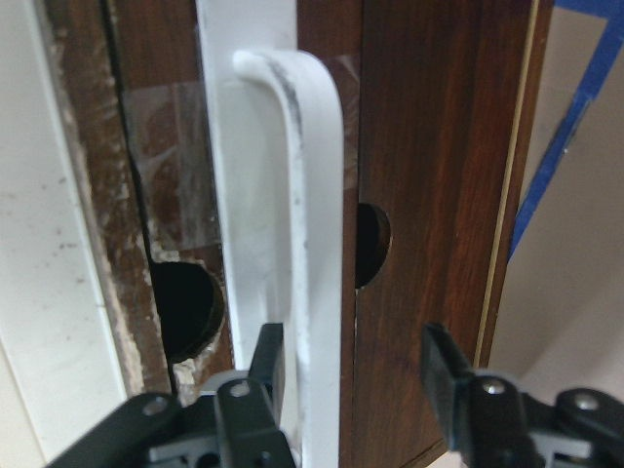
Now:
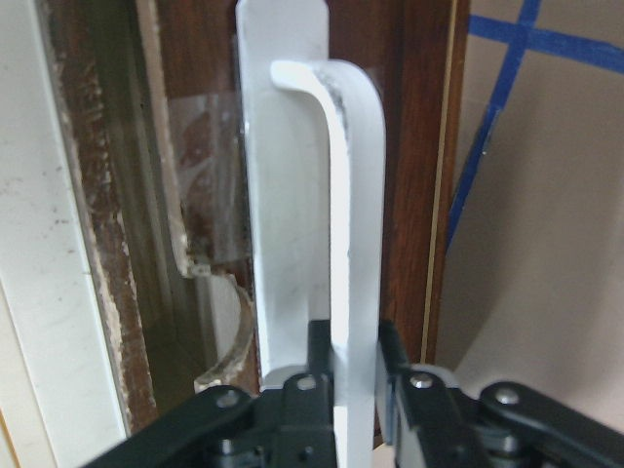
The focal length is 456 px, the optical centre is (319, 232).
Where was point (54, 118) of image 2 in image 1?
[54, 117]
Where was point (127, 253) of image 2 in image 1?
[148, 283]
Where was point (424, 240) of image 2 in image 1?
[486, 249]
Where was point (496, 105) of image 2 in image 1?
[586, 94]
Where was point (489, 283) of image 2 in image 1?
[561, 300]
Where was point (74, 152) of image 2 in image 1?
[81, 161]
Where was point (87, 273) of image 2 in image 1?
[100, 306]
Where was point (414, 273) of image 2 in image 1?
[473, 286]
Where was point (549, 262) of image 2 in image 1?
out of view
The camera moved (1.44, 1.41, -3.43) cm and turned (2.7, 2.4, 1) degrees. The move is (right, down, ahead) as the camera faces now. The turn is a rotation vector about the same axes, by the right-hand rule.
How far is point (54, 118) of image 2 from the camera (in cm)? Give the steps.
Same point in image 1: (54, 117)
Lens distortion: small
With the camera's turn undone = (54, 117) rotated by (-2.7, -2.4, -1) degrees = (29, 142)
Parallax in x = 29 - 54 = -25 px
Pixels from centre = 29 - 319 = -290 px
Depth = (focal length * move right - pixels from centre * move ahead) / parallax = (456 * 1.44 - (-290) * (-3.43)) / (-25) = (656.64 - 994.7) / (-25) = -338.06 / (-25) = 13.5 cm
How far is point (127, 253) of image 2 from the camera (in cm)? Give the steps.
Same point in image 1: (148, 283)
Lens distortion: small
With the camera's turn undone = (148, 283) rotated by (-2.7, -2.4, -1) degrees = (126, 309)
Parallax in y = 309 - 253 = 56 px
Pixels from centre = 309 - 232 = 77 px
Depth = (focal length * move down - pixels from centre * move ahead) / parallax = (456 * 1.41 - 77 * (-3.43)) / 56 = (642.96 - (-264.11)) / 56 = 907.07 / 56 = 16.2 cm
